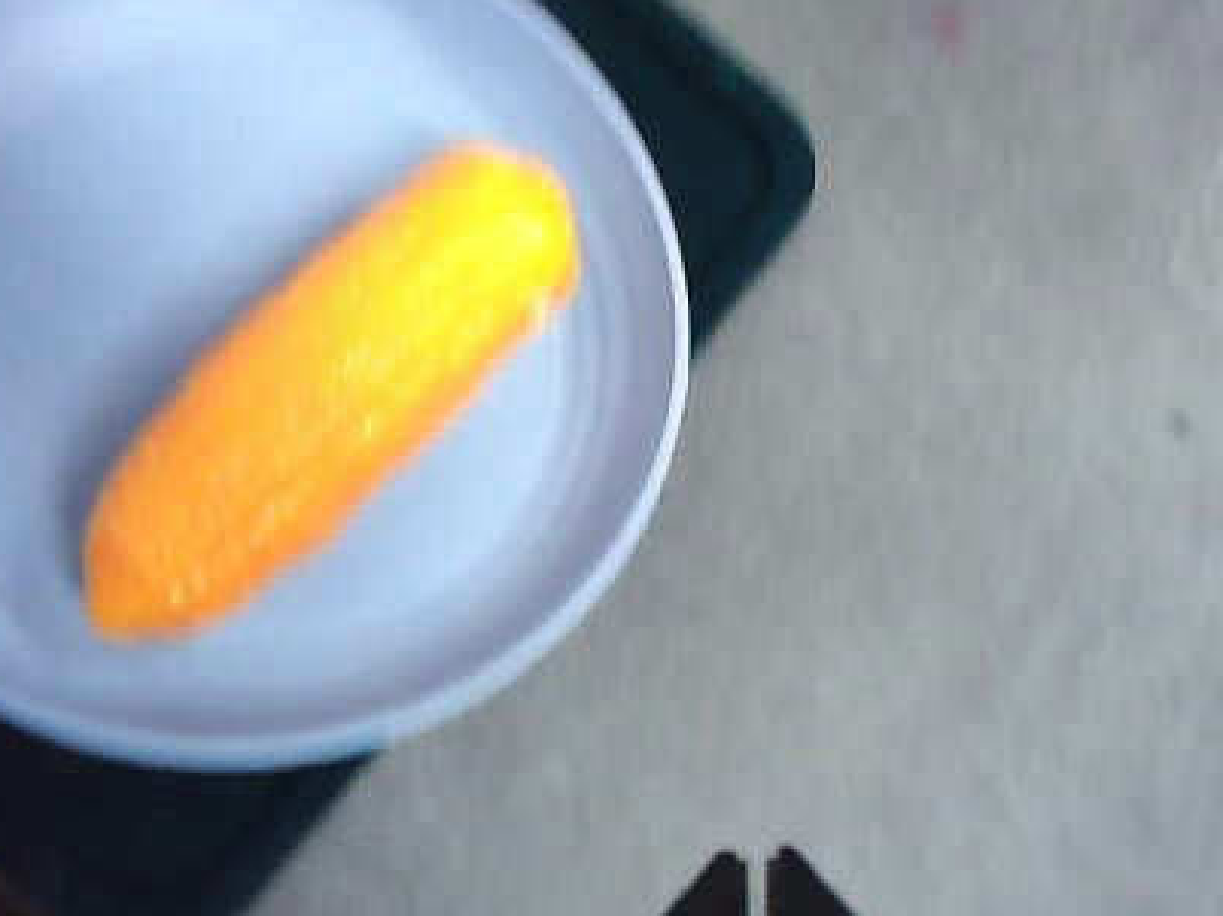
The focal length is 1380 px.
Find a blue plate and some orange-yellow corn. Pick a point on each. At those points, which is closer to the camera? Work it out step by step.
Blue plate: pixel (41, 129), depth ≈ 33.8 cm
Orange-yellow corn: pixel (327, 384), depth ≈ 30.6 cm
Compare the depths: 30.6 < 33.8
Answer: orange-yellow corn
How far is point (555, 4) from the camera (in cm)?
37.9
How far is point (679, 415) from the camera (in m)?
0.337
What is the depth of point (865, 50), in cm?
40.0
